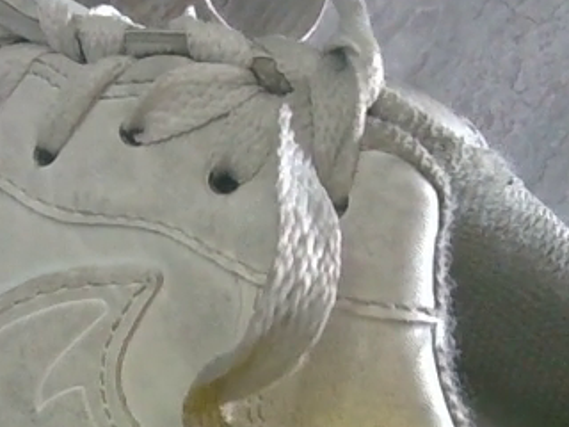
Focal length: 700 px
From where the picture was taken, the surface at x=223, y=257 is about 0.087 m away.
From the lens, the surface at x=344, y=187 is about 0.087 m away.
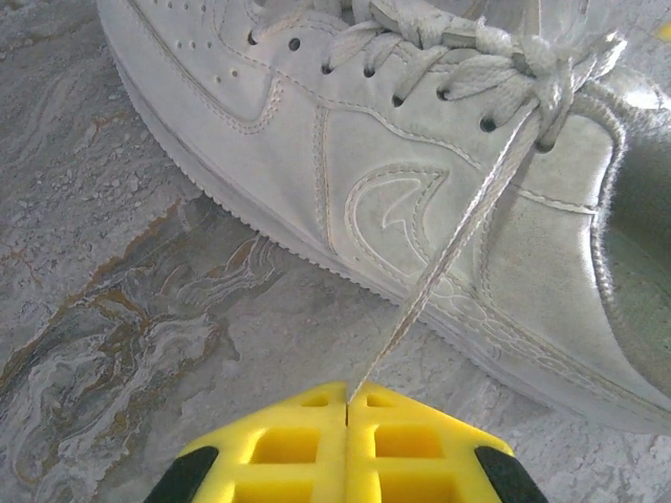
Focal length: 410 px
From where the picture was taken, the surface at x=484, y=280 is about 0.117 m away.
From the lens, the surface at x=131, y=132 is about 0.180 m away.
